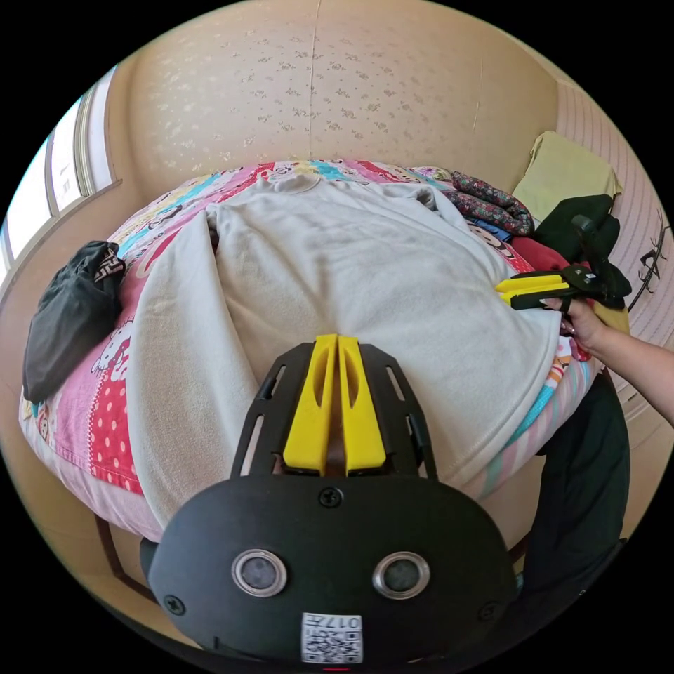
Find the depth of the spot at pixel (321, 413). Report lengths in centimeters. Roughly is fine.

8 centimeters.

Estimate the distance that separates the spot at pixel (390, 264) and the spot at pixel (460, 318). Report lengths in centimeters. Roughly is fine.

Best guess: 10 centimeters.

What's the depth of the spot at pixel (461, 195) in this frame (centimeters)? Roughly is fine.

The depth is 43 centimeters.

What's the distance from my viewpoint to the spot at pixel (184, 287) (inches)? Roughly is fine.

Depth: 6 inches.

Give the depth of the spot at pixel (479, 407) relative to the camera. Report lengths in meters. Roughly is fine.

Estimated at 0.12 meters.

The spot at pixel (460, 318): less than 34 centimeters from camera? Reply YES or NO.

YES

